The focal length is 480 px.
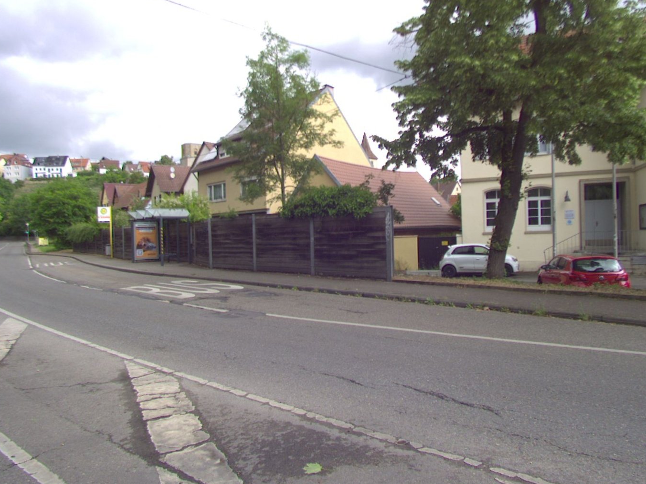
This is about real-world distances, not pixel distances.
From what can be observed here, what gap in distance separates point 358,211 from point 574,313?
21.9ft

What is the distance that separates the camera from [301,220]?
15742mm

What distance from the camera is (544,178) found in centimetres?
2371

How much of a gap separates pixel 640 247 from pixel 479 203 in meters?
7.23

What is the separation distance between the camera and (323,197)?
14749mm

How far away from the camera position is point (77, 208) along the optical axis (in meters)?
47.9

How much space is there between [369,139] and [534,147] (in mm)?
5037

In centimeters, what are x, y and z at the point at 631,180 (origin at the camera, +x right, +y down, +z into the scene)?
(1427, -278, 2250)

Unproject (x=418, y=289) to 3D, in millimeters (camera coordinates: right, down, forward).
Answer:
(2315, 1122, 11757)

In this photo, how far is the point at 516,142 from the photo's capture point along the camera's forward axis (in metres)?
13.4

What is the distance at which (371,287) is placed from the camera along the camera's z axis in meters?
12.4

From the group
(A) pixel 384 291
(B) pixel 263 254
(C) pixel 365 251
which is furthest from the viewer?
(B) pixel 263 254

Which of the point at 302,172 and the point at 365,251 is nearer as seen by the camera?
the point at 365,251

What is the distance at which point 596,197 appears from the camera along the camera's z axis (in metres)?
26.0

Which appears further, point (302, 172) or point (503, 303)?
point (302, 172)

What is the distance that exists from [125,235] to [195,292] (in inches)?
700

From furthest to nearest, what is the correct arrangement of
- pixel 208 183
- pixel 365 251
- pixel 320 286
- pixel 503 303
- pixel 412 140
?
pixel 208 183
pixel 412 140
pixel 365 251
pixel 320 286
pixel 503 303

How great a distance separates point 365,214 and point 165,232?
52.6 ft

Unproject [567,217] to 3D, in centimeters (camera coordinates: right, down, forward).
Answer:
(1181, -115, 2346)

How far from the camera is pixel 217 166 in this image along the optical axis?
3568cm

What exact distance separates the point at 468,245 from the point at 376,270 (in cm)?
1066

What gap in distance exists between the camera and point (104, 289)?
15426 mm

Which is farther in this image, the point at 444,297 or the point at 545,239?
the point at 545,239
